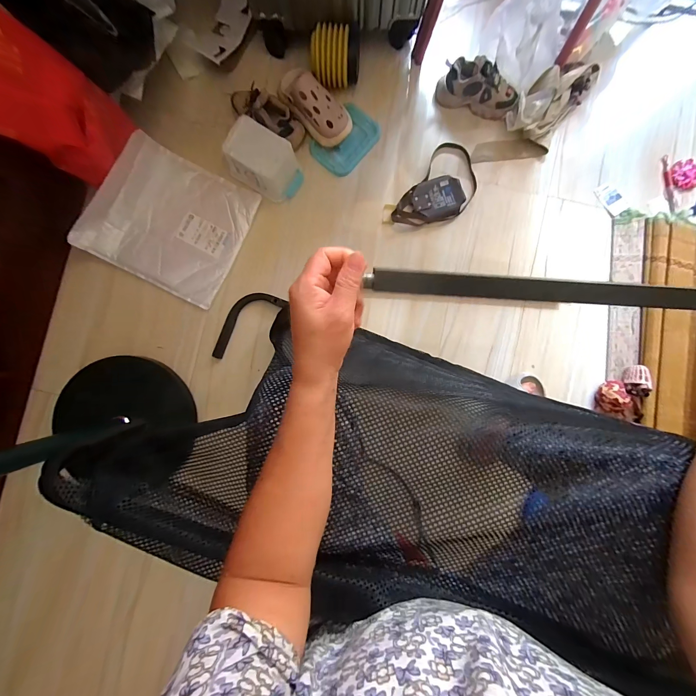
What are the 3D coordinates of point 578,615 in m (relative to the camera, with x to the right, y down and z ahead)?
(0.239, 0.278, 0.315)

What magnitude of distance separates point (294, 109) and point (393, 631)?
3.304ft

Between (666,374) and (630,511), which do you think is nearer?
(630,511)

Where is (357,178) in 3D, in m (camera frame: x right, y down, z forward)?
(0.024, -0.446, 0.798)

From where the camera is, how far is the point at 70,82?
0.587 m

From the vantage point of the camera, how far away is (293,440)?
0.267m

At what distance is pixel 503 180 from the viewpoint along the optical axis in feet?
2.632

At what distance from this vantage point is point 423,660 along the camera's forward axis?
205 millimetres

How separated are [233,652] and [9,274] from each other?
956mm

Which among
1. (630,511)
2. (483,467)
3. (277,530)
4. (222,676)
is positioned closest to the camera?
(222,676)

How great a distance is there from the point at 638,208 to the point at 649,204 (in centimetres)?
3.1

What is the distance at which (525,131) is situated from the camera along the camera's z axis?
77.8 cm

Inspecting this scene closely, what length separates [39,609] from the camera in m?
0.780

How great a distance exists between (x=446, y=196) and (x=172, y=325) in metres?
0.786

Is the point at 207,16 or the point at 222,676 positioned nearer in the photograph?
the point at 222,676

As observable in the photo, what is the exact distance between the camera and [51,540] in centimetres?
78.4

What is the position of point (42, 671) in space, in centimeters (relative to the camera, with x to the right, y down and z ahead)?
(-82.3, 87.2, 81.8)

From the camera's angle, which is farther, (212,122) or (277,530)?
(212,122)

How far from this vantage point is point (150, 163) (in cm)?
76.4

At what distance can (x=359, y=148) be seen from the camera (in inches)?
31.56

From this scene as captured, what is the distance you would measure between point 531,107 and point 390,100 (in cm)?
37.1

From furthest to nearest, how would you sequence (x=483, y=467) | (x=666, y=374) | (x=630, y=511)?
(x=666, y=374), (x=483, y=467), (x=630, y=511)

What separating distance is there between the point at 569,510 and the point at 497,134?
0.880m
